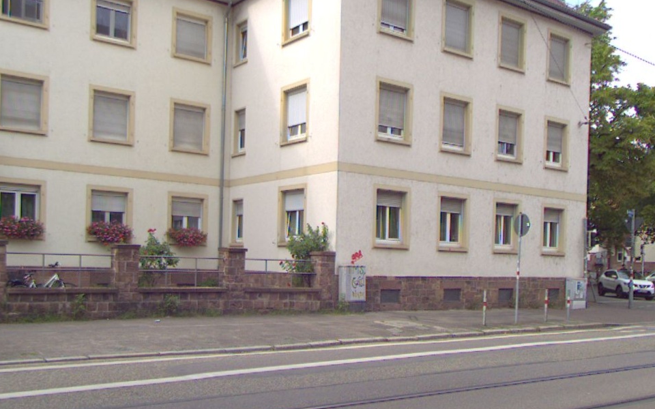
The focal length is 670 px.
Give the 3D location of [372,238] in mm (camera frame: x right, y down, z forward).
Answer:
(1277, 971, 19806)

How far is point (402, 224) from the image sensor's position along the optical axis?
2051 centimetres

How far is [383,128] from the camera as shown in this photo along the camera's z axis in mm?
20365

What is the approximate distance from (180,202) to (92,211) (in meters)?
2.96

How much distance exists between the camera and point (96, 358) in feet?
31.0

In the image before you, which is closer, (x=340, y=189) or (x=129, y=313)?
(x=129, y=313)

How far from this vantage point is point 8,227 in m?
18.6

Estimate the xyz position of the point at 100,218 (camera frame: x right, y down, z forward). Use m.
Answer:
(-7.11, 0.41, 20.62)

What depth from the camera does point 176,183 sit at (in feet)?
73.2

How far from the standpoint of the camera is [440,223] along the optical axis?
21.9m

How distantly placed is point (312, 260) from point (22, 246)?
8.55 meters

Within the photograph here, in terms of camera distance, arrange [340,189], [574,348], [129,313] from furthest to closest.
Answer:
[340,189], [129,313], [574,348]

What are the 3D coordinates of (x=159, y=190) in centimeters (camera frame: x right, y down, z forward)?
(-557, -44, 2190)

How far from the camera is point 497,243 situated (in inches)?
929

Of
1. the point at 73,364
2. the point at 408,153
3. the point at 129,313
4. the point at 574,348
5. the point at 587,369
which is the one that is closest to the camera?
the point at 73,364

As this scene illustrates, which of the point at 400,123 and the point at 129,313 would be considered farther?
the point at 400,123

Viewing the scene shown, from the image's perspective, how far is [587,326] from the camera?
59.5 feet

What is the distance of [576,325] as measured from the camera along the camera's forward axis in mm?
18471

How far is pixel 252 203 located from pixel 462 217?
6.89 meters

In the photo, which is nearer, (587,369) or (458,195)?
(587,369)

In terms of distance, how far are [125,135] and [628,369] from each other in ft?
53.3

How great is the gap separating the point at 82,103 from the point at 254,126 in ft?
17.9

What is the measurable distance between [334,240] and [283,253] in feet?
7.70
